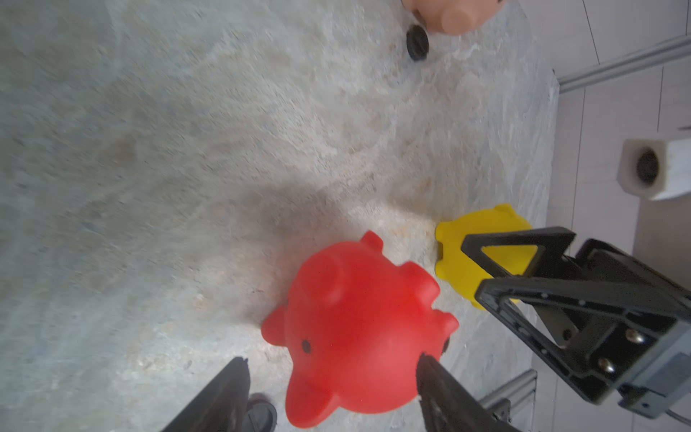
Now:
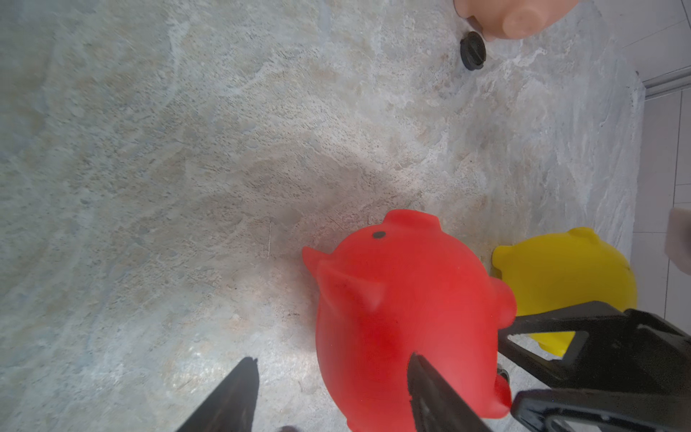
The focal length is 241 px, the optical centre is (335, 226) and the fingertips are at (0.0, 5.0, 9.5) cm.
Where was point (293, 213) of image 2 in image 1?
[252, 195]
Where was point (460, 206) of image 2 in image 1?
[408, 187]
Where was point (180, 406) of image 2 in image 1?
[148, 385]
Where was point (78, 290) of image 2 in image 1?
[23, 278]
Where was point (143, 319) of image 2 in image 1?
[101, 305]
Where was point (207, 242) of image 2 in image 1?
[165, 226]
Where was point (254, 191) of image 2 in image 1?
[212, 174]
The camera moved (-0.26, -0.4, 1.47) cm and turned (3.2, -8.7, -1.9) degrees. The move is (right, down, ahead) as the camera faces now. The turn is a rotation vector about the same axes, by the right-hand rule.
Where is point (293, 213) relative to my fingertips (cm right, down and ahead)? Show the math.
Match in image 1: (252, 195)
Lens distortion: small
Corrected for the turn = (252, 195) rotated by (-3.2, 8.7, 1.9) degrees = (292, 208)
Shift in y = 208 − 213 = -5 px, too small to triangulate
Depth ≈ 17.0 cm
Right of the camera = (x − centre x) × depth ÷ focal length = (293 − 335) × 17.0 ÷ 241 = -3.0 cm
Down from the camera = (y − centre y) × depth ÷ focal length = (213 − 226) × 17.0 ÷ 241 = -0.9 cm
Offset = (right, down, depth) − fingertips = (-3.0, -0.9, 17.0) − (0.0, 5.0, 9.5) = (-3.0, -5.9, 7.5) cm
Between the fingers? no
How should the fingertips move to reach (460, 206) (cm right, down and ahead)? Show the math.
Match in image 1: (408, 187)
Lens distortion: small
Corrected for the turn = (408, 187) rotated by (-3.2, 8.7, 1.9) degrees = (451, 202)
Shift in x = 451 − 460 = -9 px, too small to triangulate
Depth ≈ 25.3 cm
Right of the camera = (x − centre x) × depth ÷ focal length = (460 − 335) × 25.3 ÷ 241 = 13.1 cm
Down from the camera = (y − centre y) × depth ÷ focal length = (206 − 226) × 25.3 ÷ 241 = -2.1 cm
Offset = (right, down, depth) − fingertips = (13.1, -2.1, 25.3) − (0.0, 5.0, 9.5) = (13.1, -7.1, 15.8) cm
Between the fingers? no
